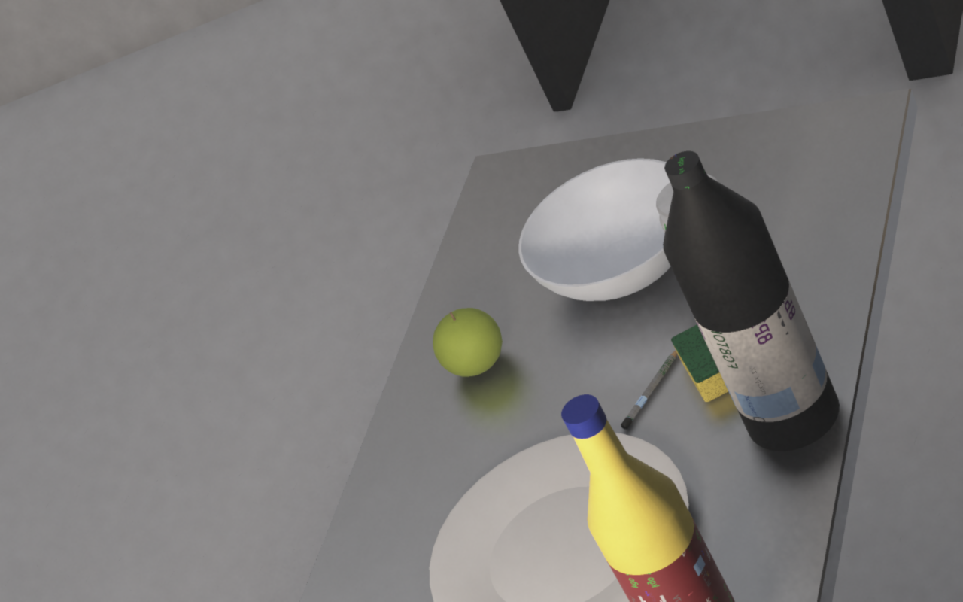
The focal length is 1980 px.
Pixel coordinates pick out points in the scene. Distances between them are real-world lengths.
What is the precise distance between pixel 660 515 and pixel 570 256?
2.035 feet

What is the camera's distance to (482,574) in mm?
1819

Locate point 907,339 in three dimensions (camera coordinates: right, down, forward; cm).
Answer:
(58.2, 5.2, 270.0)

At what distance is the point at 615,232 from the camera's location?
2.11 meters

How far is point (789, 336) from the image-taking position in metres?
1.71

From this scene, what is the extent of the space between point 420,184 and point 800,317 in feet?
5.83

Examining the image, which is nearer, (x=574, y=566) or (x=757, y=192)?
(x=574, y=566)

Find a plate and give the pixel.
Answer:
[532,530]

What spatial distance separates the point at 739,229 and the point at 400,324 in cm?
157.8

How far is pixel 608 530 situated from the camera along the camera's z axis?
59.96 inches

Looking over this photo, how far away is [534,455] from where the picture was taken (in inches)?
74.36

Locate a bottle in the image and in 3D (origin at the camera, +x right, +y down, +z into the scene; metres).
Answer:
[640, 518], at (0.122, 0.166, 1.512)

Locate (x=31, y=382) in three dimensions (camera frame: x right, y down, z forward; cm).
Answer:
(-79.4, 14.4, 348.8)

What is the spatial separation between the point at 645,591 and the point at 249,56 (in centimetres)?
265.4

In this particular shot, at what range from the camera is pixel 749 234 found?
1.65m

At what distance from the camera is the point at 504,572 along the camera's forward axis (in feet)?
5.95

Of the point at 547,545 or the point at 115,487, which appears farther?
the point at 115,487

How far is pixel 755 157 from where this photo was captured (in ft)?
6.94

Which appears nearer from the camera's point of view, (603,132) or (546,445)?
(546,445)
